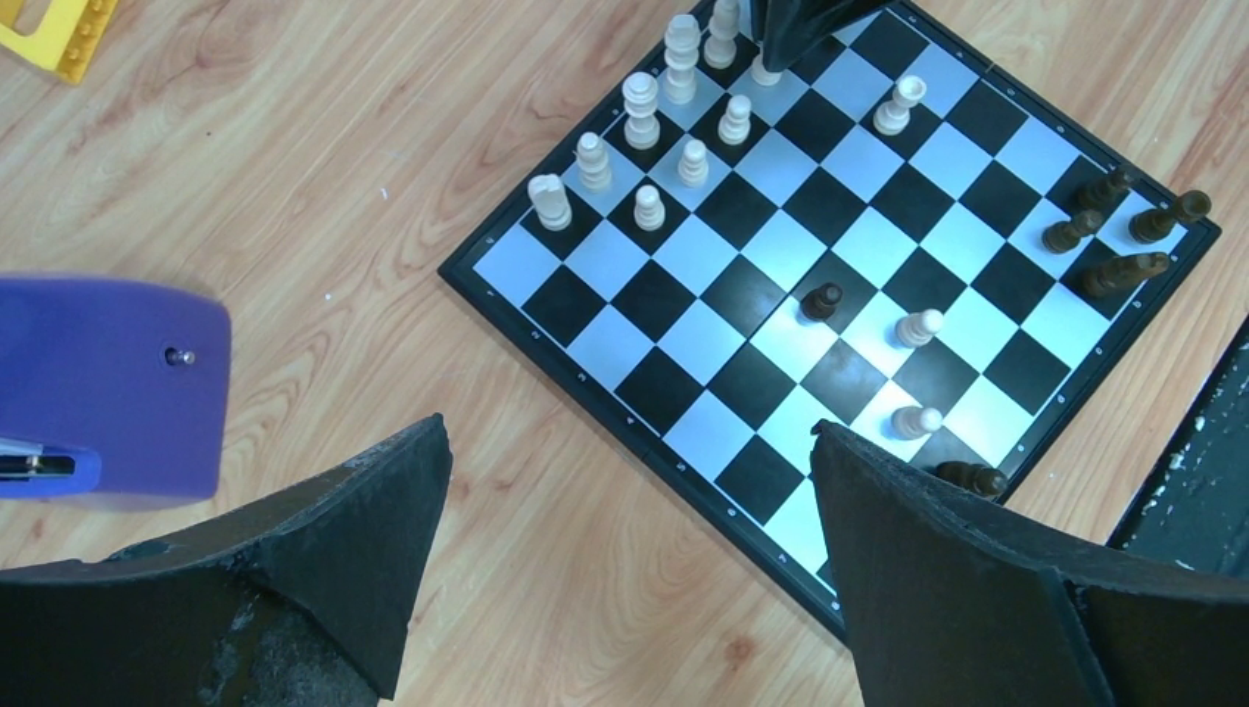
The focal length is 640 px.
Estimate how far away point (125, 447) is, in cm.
27.5
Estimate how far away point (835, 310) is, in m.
0.32
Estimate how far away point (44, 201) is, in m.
0.35
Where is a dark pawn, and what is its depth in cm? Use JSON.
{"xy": [1151, 224], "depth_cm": 30.9}
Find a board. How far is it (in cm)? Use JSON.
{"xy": [648, 315], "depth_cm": 31.8}
